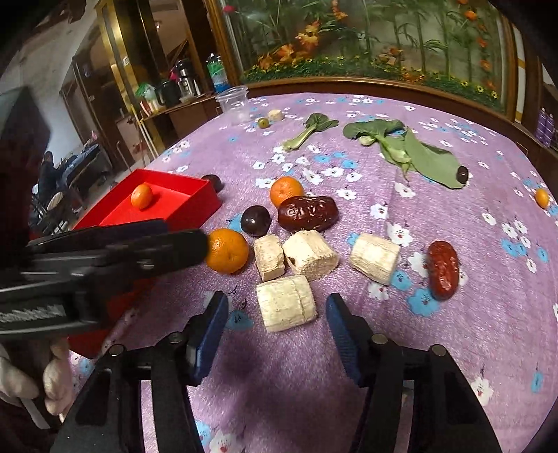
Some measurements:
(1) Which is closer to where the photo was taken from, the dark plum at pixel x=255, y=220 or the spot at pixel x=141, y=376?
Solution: The spot at pixel x=141, y=376
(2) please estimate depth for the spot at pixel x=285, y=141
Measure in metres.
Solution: Around 0.310 m
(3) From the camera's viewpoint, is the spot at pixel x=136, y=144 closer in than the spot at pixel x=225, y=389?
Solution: No
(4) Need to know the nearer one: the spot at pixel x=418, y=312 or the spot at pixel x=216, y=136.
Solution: The spot at pixel x=418, y=312
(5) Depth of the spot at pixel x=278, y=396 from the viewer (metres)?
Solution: Around 0.104 m
